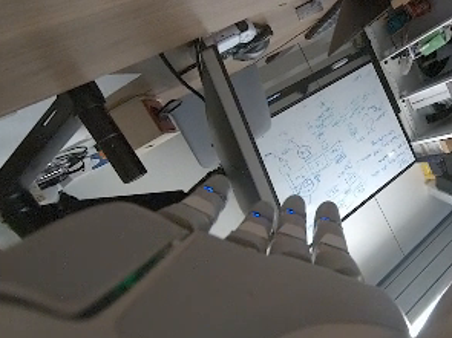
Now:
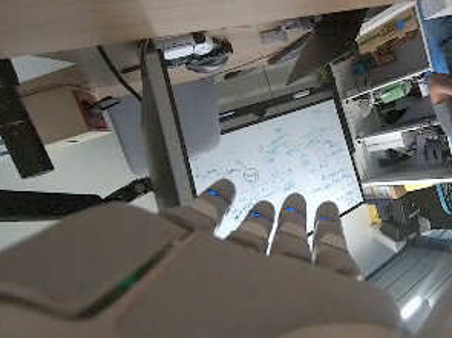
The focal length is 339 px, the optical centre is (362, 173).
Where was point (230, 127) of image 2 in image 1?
[278, 109]
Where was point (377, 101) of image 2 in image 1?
[417, 55]
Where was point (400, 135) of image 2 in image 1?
[445, 86]
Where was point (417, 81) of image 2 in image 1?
out of view
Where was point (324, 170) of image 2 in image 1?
[372, 135]
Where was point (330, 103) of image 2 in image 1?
[368, 67]
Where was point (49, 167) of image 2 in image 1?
[143, 170]
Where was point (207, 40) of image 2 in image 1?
[250, 27]
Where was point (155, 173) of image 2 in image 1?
[227, 162]
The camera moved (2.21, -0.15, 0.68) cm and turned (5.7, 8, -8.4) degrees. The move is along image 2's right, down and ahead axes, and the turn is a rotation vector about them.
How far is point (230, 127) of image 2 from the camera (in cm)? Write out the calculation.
Same point in image 1: (278, 109)
Lens distortion: small, but non-square pixels can throw off triangulation
Depth by eye ~ 195.2 cm
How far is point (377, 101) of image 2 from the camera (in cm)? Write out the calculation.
Same point in image 1: (417, 55)
Lens distortion: small, but non-square pixels can throw off triangulation
Depth by eye ~ 242.1 cm
